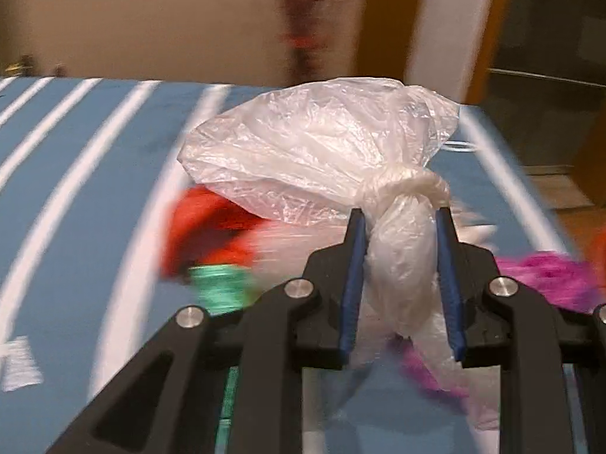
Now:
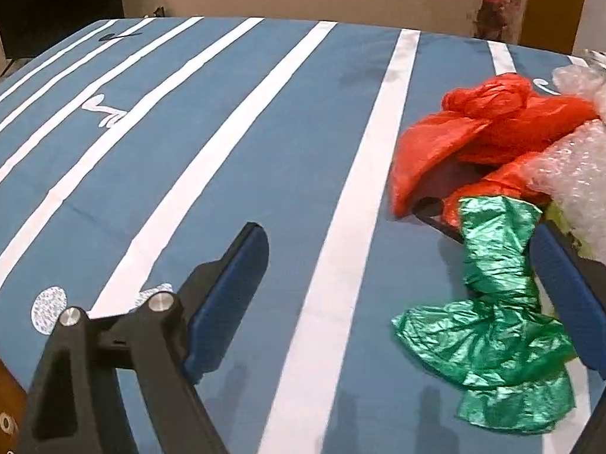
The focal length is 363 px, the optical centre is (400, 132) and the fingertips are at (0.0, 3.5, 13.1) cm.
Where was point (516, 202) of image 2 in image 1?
[241, 269]
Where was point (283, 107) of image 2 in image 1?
[100, 178]
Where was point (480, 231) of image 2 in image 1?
[210, 294]
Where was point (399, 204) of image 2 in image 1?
[164, 268]
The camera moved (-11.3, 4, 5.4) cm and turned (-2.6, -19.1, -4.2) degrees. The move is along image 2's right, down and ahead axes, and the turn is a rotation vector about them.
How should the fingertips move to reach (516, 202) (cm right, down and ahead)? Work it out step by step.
In image 1: (241, 269)
Lens distortion: too large to triangulate
Depth by eye ≈ 20.7 cm
Right of the camera ≈ 6.9 cm
Down from the camera ≈ 4.2 cm
Offset = (right, down, depth) - fingertips = (6.9, 4.2, 20.7) - (0.0, 3.5, 13.1) = (6.9, 0.7, 7.6) cm
If I closed now, would that point be between the fingertips? no
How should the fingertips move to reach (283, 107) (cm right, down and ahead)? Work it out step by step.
In image 1: (100, 178)
Lens distortion: too large to triangulate
Depth by eye ≈ 34.4 cm
Right of the camera ≈ -11.6 cm
Down from the camera ≈ -2.5 cm
Offset = (right, down, depth) - fingertips = (-11.6, -2.5, 34.4) - (0.0, 3.5, 13.1) = (-11.6, -6.0, 21.3) cm
If I closed now, would that point be between the fingertips? no
